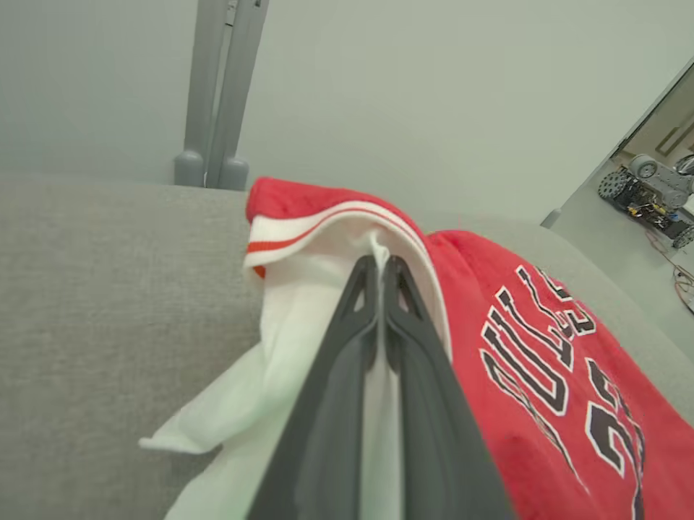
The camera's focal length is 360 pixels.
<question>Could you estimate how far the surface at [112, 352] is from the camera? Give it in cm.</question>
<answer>18.5 centimeters</answer>
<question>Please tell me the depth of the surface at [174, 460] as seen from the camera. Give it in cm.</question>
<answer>16.0 centimeters</answer>
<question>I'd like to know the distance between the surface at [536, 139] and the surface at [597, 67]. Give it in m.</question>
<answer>0.174 meters</answer>
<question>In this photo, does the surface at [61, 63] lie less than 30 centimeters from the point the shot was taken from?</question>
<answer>no</answer>
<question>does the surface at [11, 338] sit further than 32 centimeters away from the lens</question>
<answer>no</answer>
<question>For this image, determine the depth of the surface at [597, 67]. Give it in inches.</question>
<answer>26.4 inches</answer>
